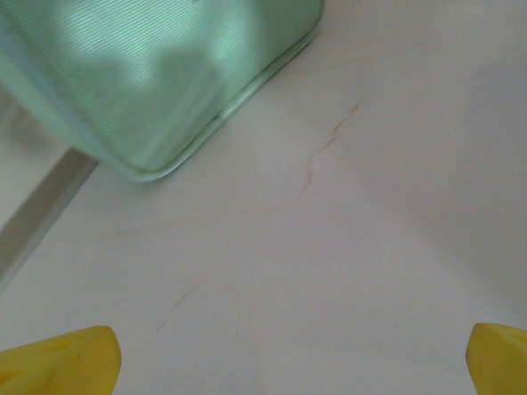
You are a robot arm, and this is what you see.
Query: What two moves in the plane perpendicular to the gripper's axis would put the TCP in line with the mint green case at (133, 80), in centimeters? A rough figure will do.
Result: left by 9 centimeters; up by 5 centimeters
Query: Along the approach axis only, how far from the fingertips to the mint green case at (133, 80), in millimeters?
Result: 147 millimeters
